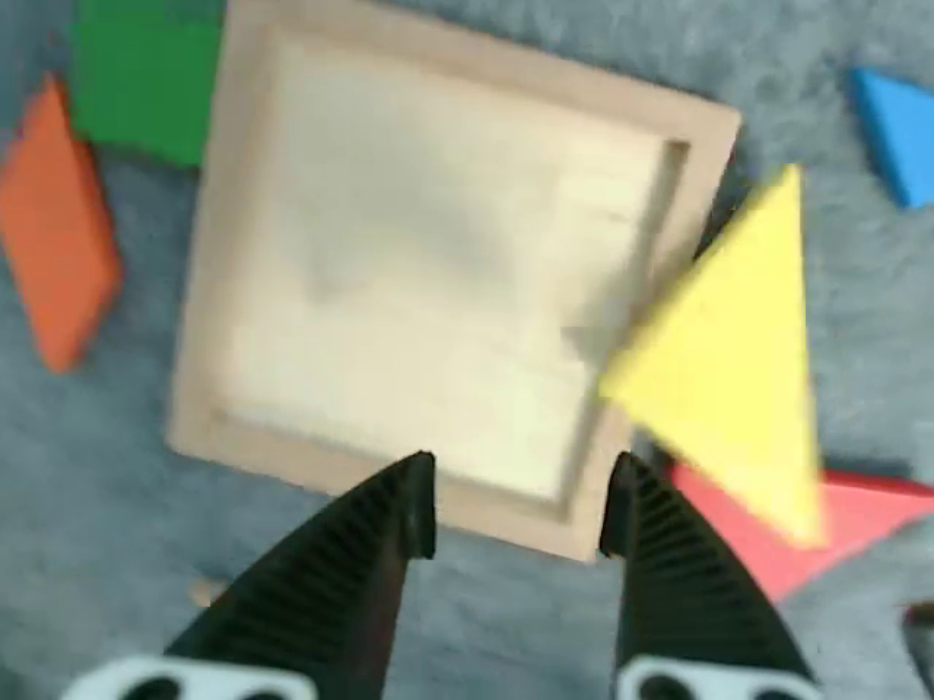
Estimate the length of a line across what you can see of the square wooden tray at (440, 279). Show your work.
True size ≈ 11.3 cm
Edges: (198, 205), (629, 323)
Size in pixels = √((629 - 198)² + (323 - 205)²) = 447 px
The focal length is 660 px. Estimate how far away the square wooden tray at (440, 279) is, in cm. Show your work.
Distance from the camera = focal length × true size / size in pixels = 660 × 11.3 / 447 = 16.7 cm
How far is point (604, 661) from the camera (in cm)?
19.6
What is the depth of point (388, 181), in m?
0.17
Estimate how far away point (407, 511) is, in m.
0.11
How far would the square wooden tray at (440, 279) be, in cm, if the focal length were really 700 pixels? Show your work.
Distance from the camera = focal length × true size / size in pixels = 700 × 11.3 / 447 = 17.7 cm
